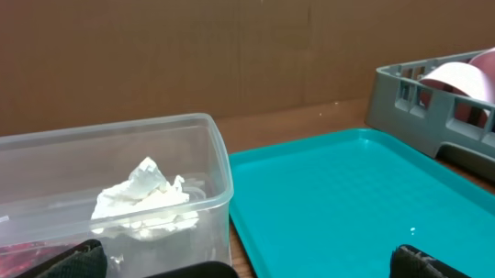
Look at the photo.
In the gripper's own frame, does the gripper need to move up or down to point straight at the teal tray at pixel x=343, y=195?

down

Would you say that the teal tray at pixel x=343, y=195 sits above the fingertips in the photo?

yes

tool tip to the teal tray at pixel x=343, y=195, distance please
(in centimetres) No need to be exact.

31 cm

